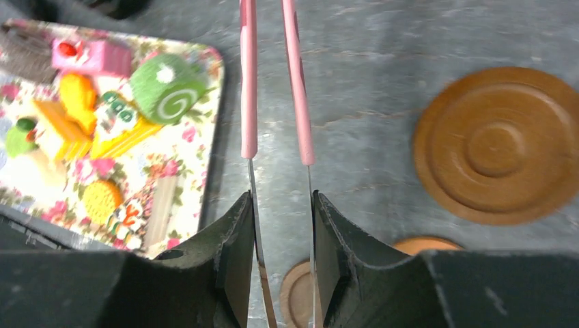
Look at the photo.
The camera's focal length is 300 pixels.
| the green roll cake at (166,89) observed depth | 23.8 cm. |
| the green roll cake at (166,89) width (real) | 5.9 cm. |
